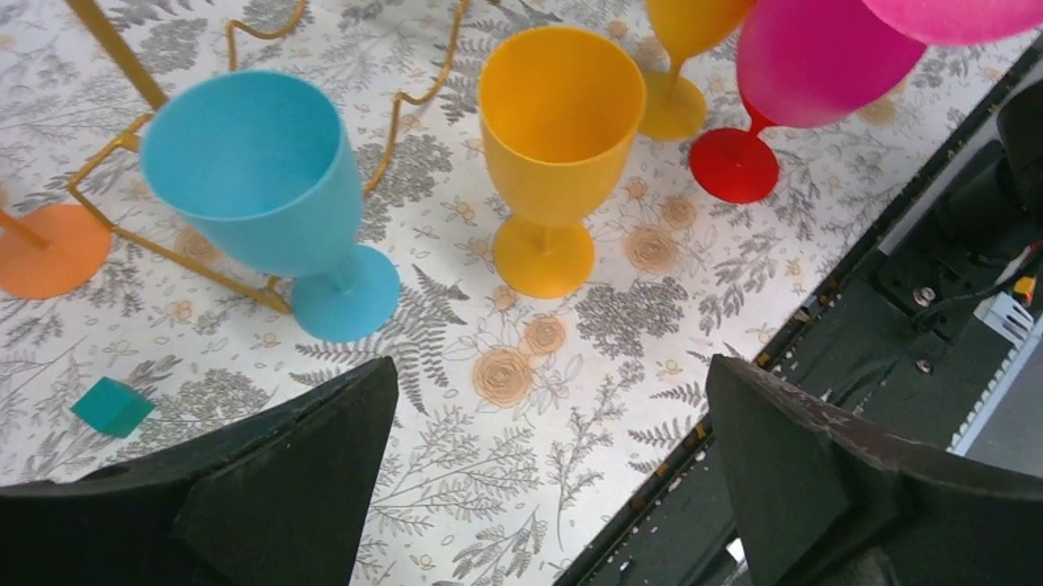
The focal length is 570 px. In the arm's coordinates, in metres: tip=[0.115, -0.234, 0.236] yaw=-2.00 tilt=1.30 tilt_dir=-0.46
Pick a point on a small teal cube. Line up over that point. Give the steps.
Small teal cube: pixel (112, 407)
Going straight down, the gripper lands at: (523, 478)
Offset right in the picture ≈ -0.246 m
Offset up in the picture ≈ 0.035 m
Picture right, in the arm's axes = (cos(yaw), sin(yaw)) = (cos(-2.00), sin(-2.00)) = (-0.416, -0.909)
Picture up, in the arm's axes = (-sin(yaw), cos(yaw)) = (0.909, -0.416)
Move = offset right · picture right + offset up · picture up = -0.246 · (-0.416, -0.909) + 0.035 · (0.909, -0.416) = (0.134, 0.209) m
Goal = tip + move = (0.115, -0.234) + (0.134, 0.209) = (0.249, -0.025) m
Distance to move = √(0.134² + 0.209²) = 0.248 m
Lined up to begin with (within 0.02 m)? 0.248 ≥ 0.02, so no
